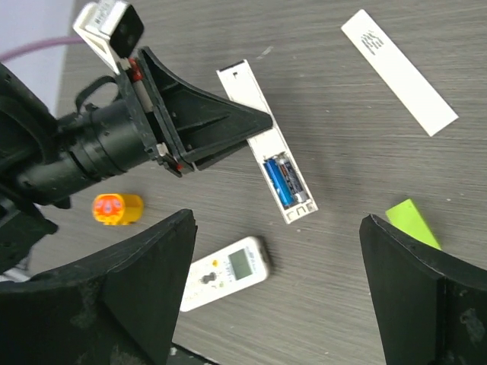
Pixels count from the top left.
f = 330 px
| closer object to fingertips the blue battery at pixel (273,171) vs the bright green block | The blue battery. |
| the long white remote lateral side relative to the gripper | Left. |
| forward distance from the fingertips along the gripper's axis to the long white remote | 7.5 cm. |
